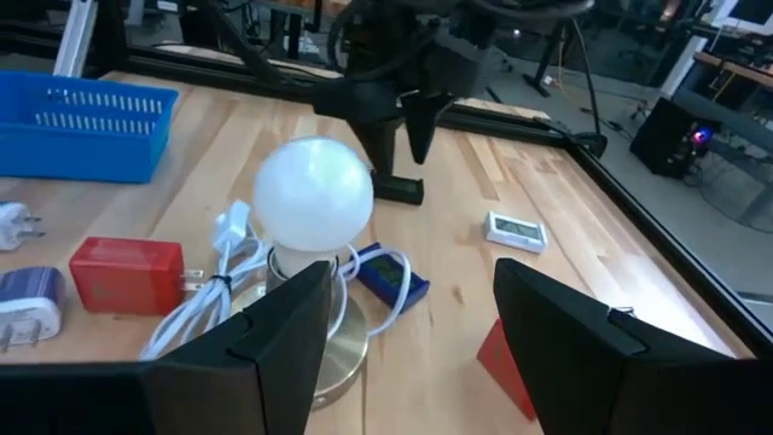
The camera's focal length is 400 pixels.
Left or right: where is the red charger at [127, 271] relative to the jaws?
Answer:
left
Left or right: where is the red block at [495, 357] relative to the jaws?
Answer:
right
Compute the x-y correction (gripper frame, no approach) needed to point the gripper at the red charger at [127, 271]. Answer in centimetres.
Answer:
16.8 centimetres left; 6.0 centimetres down
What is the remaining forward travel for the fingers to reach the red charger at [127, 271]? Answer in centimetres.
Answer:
11.6 centimetres
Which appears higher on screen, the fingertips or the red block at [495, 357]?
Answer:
the fingertips
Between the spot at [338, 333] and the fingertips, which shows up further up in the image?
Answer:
the fingertips
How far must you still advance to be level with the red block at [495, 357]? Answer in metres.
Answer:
0.127 metres
